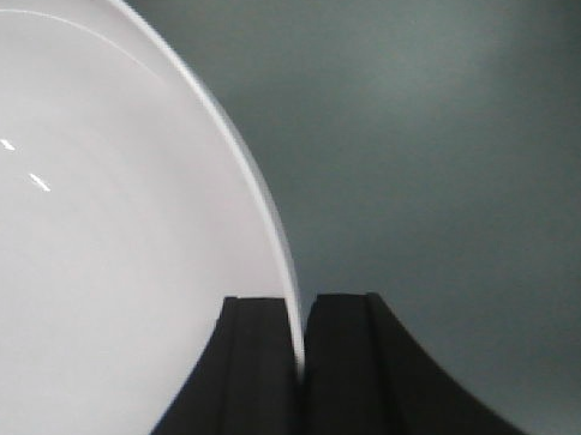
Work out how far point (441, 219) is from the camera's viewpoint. 128 cm
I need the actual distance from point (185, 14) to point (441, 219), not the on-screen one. 91 cm
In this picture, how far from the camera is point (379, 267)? 124 cm
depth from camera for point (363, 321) 10 cm
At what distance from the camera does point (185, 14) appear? 163 cm
